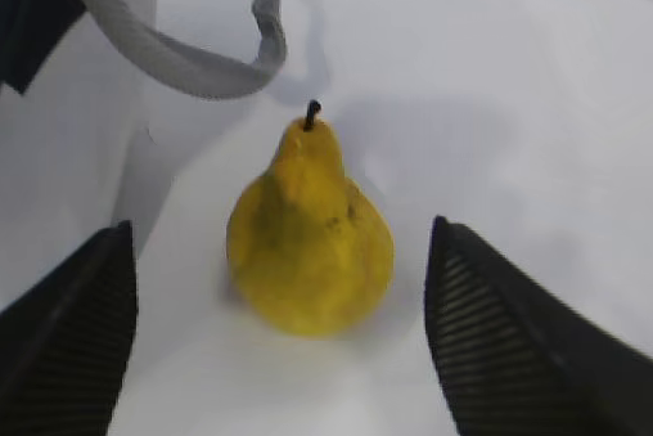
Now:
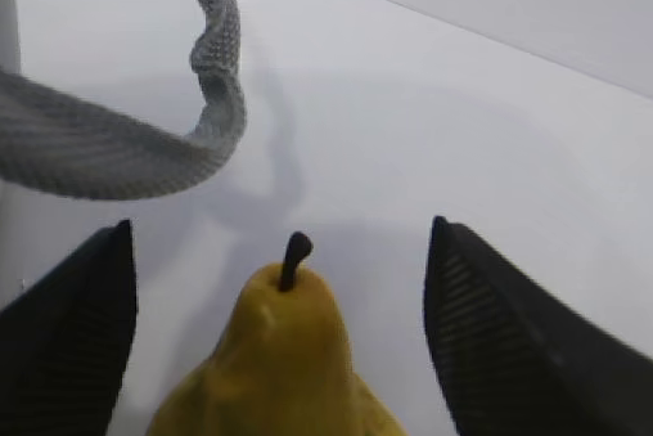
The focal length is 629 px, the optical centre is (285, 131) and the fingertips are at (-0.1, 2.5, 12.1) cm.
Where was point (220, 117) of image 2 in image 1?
[271, 48]
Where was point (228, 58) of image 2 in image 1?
[275, 8]
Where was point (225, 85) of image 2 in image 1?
[273, 27]
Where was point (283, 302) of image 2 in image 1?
[306, 136]
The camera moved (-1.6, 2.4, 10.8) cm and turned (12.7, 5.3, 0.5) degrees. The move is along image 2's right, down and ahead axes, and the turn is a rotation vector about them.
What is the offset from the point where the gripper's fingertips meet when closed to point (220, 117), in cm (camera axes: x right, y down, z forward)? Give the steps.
Match in image 1: (271, 48)
Lens distortion: small
With the camera's turn undone = (271, 48) rotated by (-12.7, -5.3, -0.5) degrees = (212, 188)
Shift in y = 188 - 117 = 71 px
Pixels from centre = 188 - 131 = 57 px
Depth = (focal length * move down - pixels from centre * move ahead) / shift = (629 * 2.4 - 57 * 10.8) / 71 = (1509.6 - 615.6) / 71 = 894 / 71 = 12.6 cm
Right of the camera = (x - centre x) * depth / focal length = (220 - 285) * 12.6 / 629 = -1.3 cm
Down from the camera = (y - centre y) * depth / focal length = (117 - 131) * 12.6 / 629 = -0.3 cm
From the fingertips = (right, down, depth) - fingertips = (-1.3, -0.3, 12.6) - (-0.1, 2.5, 12.1) = (-1.2, -2.8, 0.5) cm
Is that point where the fingertips would close? no
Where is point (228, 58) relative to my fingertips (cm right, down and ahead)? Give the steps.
Match in image 1: (275, 8)
Lens distortion: small
With the camera's turn undone = (275, 8) rotated by (-12.7, -5.3, -0.5) degrees = (217, 149)
Shift in y = 149 - 58 = 91 px
Pixels from centre = 149 - 131 = 18 px
Depth = (focal length * move down - pixels from centre * move ahead) / shift = (629 * 2.4 - 18 * 10.8) / 91 = (1509.6 - 194.4) / 91 = 1315.2 / 91 = 14.5 cm
Right of the camera = (x - centre x) * depth / focal length = (228 - 285) * 14.5 / 629 = -1.3 cm
Down from the camera = (y - centre y) * depth / focal length = (58 - 131) * 14.5 / 629 = -1.7 cm
From the fingertips = (right, down, depth) - fingertips = (-1.3, -1.7, 14.5) - (-0.1, 2.5, 12.1) = (-1.2, -4.2, 2.4) cm
Is that point where the fingertips would close? no
